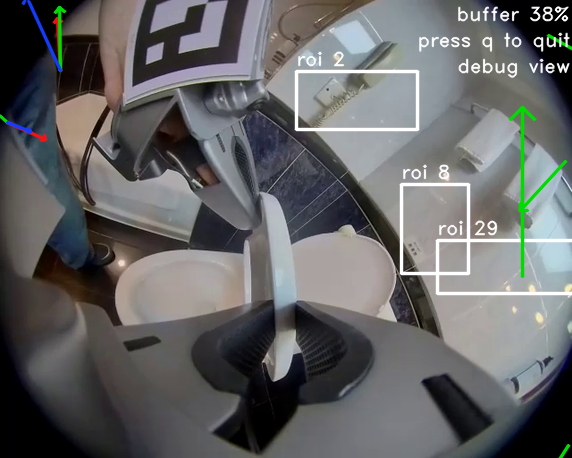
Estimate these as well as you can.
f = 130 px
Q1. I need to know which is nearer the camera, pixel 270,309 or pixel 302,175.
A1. Pixel 270,309.

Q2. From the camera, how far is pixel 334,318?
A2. 7.1 cm.

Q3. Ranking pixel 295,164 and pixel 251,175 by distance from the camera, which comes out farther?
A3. Pixel 295,164.

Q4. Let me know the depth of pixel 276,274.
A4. 10.7 cm.

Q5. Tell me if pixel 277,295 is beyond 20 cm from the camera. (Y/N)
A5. N.

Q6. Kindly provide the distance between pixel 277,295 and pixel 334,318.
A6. 4.8 cm.

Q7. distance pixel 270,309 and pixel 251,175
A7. 13.1 cm.

